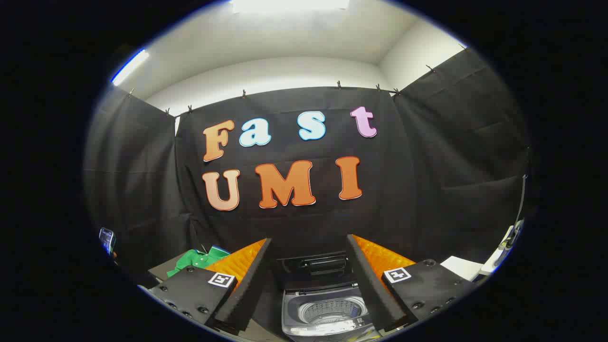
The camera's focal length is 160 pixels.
Of the surface at (235, 219) and the surface at (226, 73), the lower depth value goes to the surface at (235, 219).
From the viewpoint of this photo, the surface at (217, 133) is 109.0 centimetres away.
Of the pair the surface at (413, 111) and the surface at (385, 80), the one farther out is the surface at (385, 80).
The estimated distance from the surface at (226, 73) to the surface at (385, 80) is 195.3 centimetres.
The distance of the surface at (235, 219) from the surface at (375, 232) is about 105.6 centimetres.
In camera coordinates, the surface at (375, 232) has a depth of 103.2 centimetres.
The camera is separated from the surface at (204, 120) by 111.3 centimetres.
